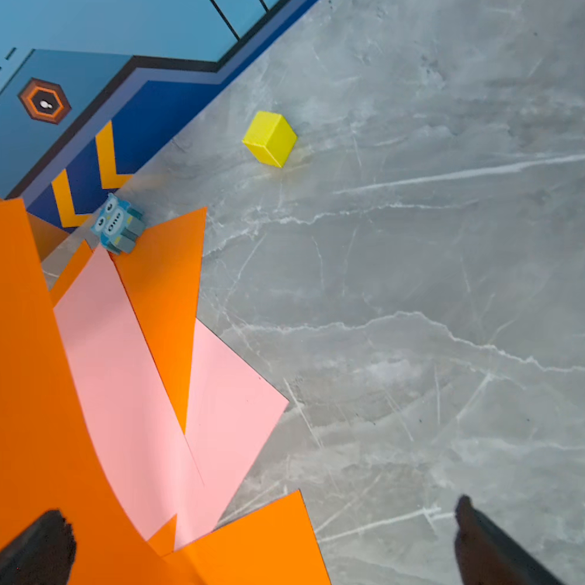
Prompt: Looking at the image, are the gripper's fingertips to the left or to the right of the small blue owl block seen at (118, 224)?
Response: right

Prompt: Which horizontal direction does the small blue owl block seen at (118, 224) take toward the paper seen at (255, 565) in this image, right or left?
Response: right

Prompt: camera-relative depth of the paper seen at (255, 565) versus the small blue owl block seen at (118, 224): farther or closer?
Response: closer

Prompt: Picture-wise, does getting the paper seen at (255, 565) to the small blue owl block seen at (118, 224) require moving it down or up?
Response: up

